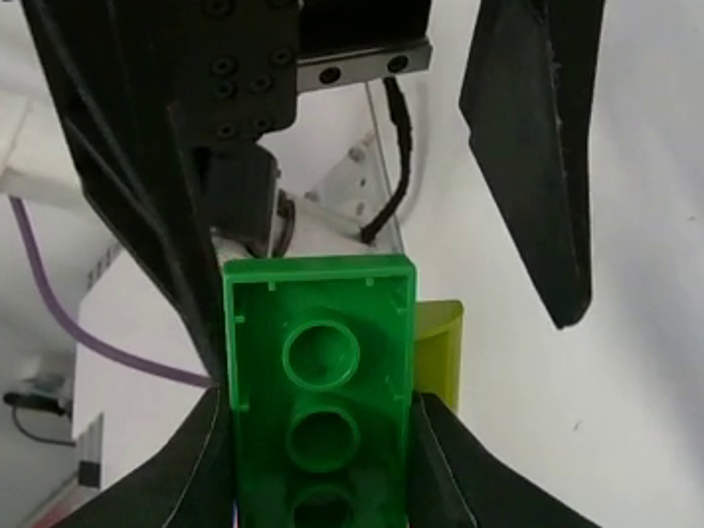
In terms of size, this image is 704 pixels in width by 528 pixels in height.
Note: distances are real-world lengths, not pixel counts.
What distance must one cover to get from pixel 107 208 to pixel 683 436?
0.284m

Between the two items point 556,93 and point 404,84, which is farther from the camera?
point 404,84

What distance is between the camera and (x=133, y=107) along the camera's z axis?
0.150 m

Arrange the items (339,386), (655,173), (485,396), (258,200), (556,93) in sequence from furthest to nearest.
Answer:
(258,200)
(485,396)
(655,173)
(556,93)
(339,386)

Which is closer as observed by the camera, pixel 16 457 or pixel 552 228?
pixel 552 228

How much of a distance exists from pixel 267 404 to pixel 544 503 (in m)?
0.057

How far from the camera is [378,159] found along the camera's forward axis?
60.8cm

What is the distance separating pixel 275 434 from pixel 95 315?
982mm

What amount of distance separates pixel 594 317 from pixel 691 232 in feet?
0.215

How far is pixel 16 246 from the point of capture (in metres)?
1.111

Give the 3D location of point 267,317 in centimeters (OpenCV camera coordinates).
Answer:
(-1.4, 0.9, 13.1)

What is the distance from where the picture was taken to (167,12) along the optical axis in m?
0.178

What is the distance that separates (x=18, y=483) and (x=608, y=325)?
5.053ft

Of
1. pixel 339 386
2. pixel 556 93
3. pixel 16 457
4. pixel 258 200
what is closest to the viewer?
pixel 339 386

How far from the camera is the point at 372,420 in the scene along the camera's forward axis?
5.30 inches

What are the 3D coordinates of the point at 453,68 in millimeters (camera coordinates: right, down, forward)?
(74, -143, 577)

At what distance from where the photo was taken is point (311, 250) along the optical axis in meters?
0.541

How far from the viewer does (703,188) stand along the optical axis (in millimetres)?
387

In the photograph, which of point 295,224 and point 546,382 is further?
point 295,224

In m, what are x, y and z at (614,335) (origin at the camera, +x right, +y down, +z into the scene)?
(0.135, 0.037, 0.401)

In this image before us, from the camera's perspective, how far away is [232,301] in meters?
0.127

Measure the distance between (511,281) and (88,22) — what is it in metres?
0.362

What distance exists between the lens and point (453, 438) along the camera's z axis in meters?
0.116
